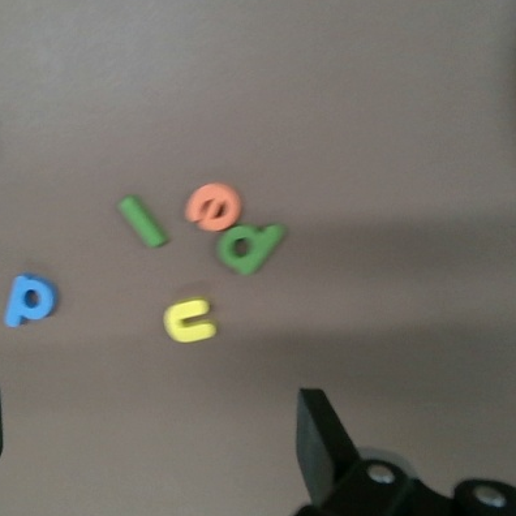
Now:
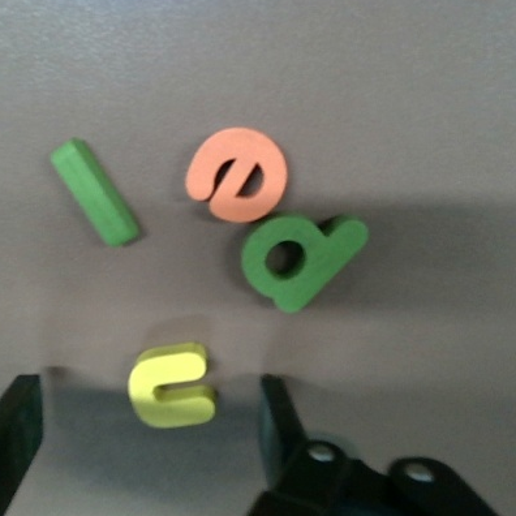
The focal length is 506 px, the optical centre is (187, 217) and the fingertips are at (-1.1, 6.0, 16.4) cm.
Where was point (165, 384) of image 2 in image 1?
[185, 318]
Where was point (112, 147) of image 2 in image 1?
[150, 197]
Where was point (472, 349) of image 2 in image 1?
[347, 288]
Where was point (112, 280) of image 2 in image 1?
[153, 265]
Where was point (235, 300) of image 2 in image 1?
[219, 271]
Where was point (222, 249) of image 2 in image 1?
[210, 244]
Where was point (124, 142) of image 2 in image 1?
[155, 194]
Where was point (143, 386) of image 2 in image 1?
[172, 320]
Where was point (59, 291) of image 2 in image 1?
[125, 273]
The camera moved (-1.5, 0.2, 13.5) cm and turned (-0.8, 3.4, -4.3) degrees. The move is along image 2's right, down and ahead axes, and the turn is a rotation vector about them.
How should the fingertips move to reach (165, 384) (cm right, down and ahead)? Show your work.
Same point in image 1: (185, 318)
Lens distortion: small
Without the rotation = (185, 318) rotated by (0.8, -3.4, 4.3) degrees = (148, 309)
Shift in y = 309 - 384 = -75 px
Pixels from centre = 309 - 217 = 92 px
Depth = (focal length * move down - pixels from centre * move ahead) / shift = (506 * 0.2 - 92 * 13.5) / (-75) = (101.2 - 1242) / (-75) = -1140.8 / (-75) = 15.2 cm
Right of the camera = (x - centre x) * depth / focal length = (165 - 187) * 15.2 / 506 = -0.7 cm
Down from the camera = (y - centre y) * depth / focal length = (384 - 217) * 15.2 / 506 = 5.0 cm
From the fingertips = (right, down, depth) - fingertips = (-0.7, 5.0, 15.2) - (-1.1, 6.0, 16.4) = (0.4, -1.0, -1.2) cm
Between the fingers? maybe
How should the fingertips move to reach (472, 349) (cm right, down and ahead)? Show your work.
Same point in image 1: (347, 288)
Lens distortion: small
Without the rotation = (347, 288) rotated by (0.8, -3.4, 4.3) degrees = (309, 290)
Shift in x = 309 - 472 = -163 px
Pixels from centre = 309 - 187 = 122 px
Depth = (focal length * move right - pixels from centre * move ahead) / shift = (506 * (-1.5) - 122 * 13.5) / (-163) = (-759 - 1647) / (-163) = -2406 / (-163) = 14.8 cm
Right of the camera = (x - centre x) * depth / focal length = (472 - 187) * 14.8 / 506 = 8.3 cm
Down from the camera = (y - centre y) * depth / focal length = (349 - 217) * 14.8 / 506 = 3.9 cm
From the fingertips = (right, down, depth) - fingertips = (8.3, 3.9, 14.8) - (-1.1, 6.0, 16.4) = (9.4, -2.1, -1.6) cm
Between the fingers? no
